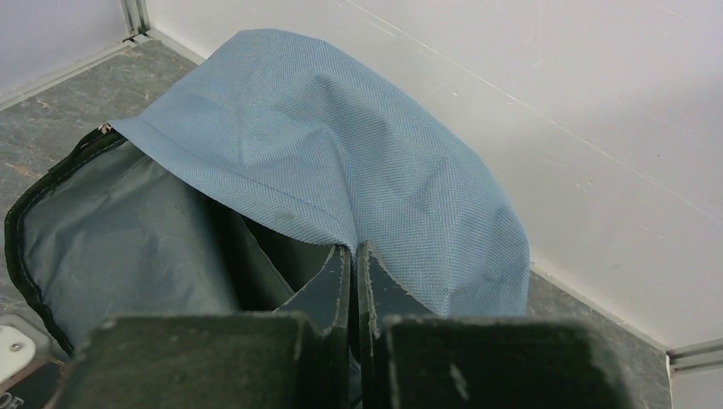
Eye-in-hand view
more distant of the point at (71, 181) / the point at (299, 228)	the point at (71, 181)
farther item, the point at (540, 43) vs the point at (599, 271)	the point at (599, 271)
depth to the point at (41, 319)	0.29 m
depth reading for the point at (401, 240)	0.16 m
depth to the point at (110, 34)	0.70 m
